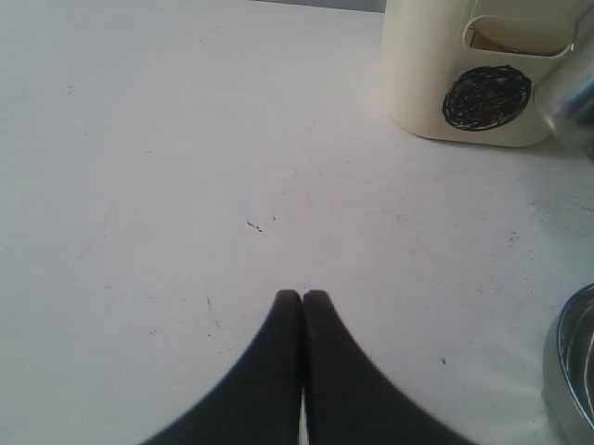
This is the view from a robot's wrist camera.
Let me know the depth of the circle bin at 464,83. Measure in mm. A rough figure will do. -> approximately 362 millimetres
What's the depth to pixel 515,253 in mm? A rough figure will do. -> approximately 314 millimetres
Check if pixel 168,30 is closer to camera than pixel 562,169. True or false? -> false
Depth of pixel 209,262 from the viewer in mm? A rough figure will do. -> approximately 285 millimetres
